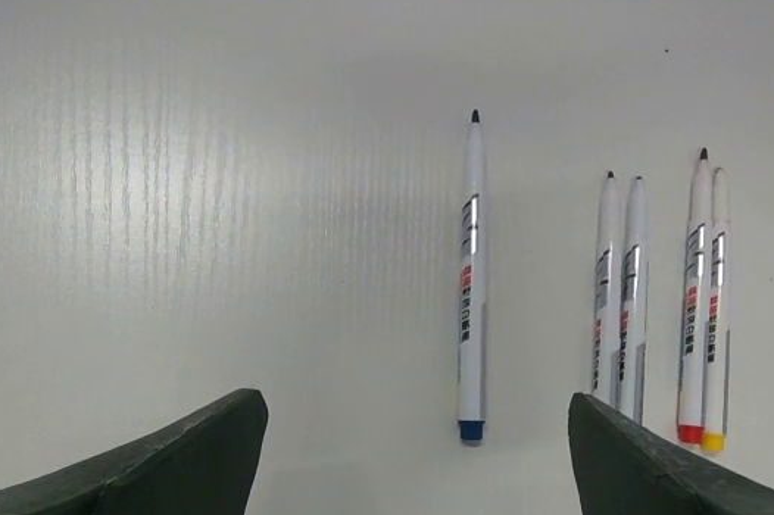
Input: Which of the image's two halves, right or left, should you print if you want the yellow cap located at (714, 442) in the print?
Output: right
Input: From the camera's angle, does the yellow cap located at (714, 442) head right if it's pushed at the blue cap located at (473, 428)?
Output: no
